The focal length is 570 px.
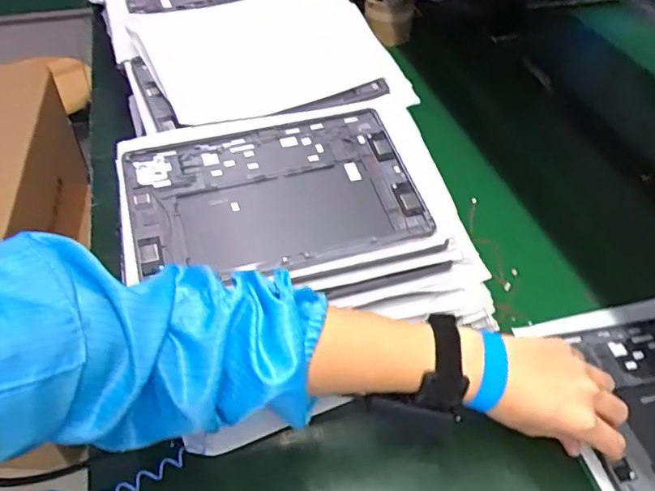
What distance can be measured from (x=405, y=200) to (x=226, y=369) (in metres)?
0.24

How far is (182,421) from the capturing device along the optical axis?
1.147 ft

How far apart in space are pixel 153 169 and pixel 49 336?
0.25 meters

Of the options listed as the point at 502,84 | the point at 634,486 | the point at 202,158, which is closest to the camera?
the point at 634,486

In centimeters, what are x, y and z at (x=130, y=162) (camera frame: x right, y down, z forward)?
(-17.9, -7.6, 52.3)

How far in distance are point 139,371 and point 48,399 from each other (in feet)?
0.16

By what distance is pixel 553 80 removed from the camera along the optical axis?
1.24 meters

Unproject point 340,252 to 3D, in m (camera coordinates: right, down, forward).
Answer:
(0.011, 0.006, 0.488)

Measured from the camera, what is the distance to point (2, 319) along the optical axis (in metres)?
0.30

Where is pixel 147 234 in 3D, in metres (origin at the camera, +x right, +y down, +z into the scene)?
(-0.152, -0.009, 0.486)

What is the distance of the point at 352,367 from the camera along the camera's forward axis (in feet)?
1.32

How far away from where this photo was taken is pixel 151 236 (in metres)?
0.48

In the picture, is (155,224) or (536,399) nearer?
(536,399)

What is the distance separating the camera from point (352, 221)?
0.51m

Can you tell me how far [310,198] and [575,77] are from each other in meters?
0.97

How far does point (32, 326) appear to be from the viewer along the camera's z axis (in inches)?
12.04

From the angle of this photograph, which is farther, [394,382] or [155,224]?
[155,224]

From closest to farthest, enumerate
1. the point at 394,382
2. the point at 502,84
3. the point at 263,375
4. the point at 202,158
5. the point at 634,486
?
the point at 263,375, the point at 394,382, the point at 634,486, the point at 202,158, the point at 502,84

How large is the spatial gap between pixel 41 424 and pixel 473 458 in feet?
1.11

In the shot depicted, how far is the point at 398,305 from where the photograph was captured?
491 mm

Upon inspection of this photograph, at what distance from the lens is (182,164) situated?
52.9cm

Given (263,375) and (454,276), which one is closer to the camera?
(263,375)

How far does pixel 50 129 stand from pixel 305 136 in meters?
0.83
